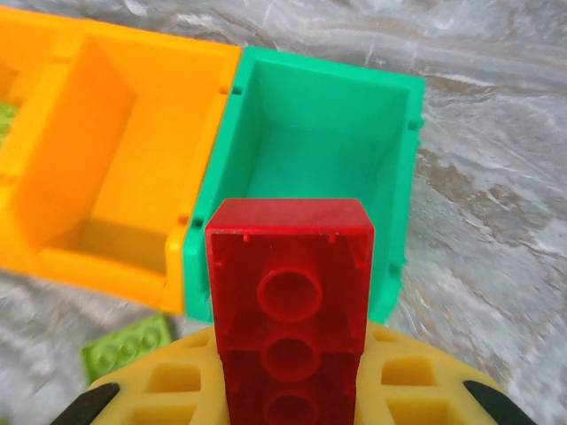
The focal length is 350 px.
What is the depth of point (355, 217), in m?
0.07
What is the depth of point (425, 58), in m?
0.31
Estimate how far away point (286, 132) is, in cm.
28.6
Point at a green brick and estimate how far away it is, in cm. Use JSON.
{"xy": [119, 349], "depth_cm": 24.5}
